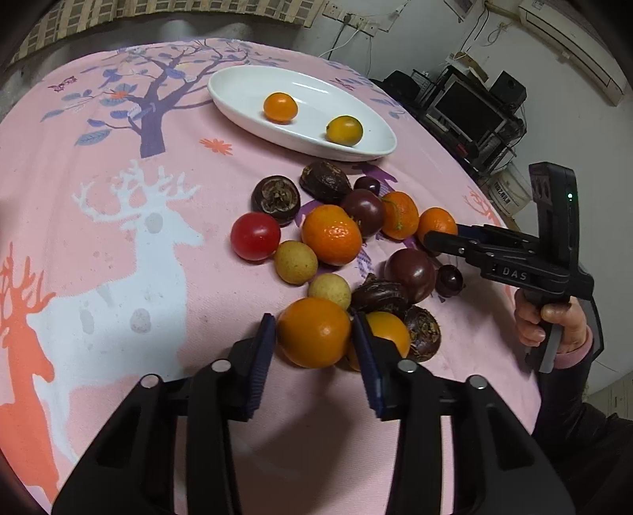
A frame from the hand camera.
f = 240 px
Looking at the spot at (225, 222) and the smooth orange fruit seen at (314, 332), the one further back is the spot at (225, 222).
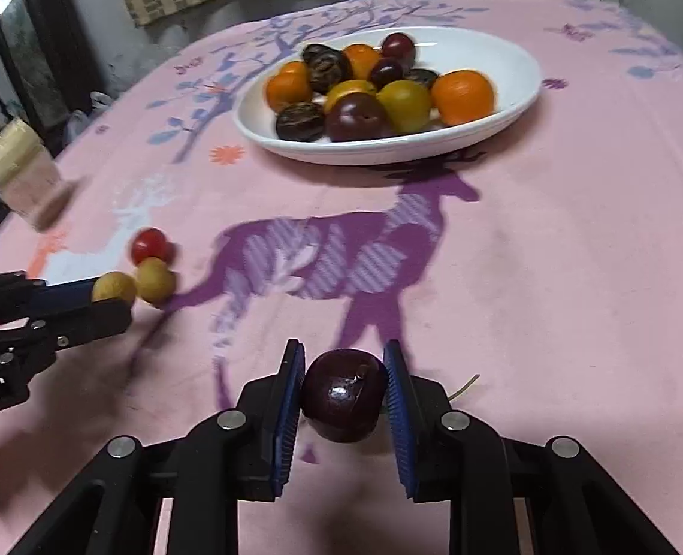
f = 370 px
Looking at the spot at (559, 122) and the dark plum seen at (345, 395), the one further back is the spot at (559, 122).
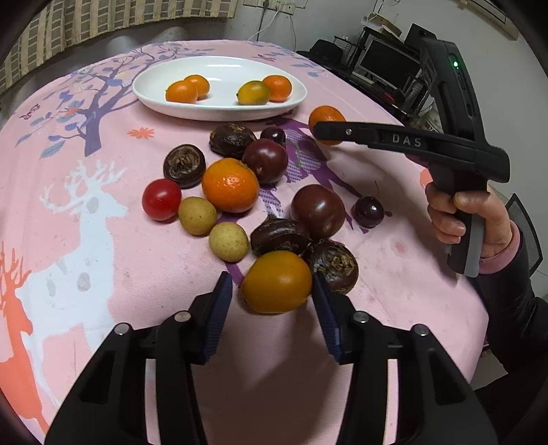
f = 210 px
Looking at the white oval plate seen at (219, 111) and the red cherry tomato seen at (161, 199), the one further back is the white oval plate.
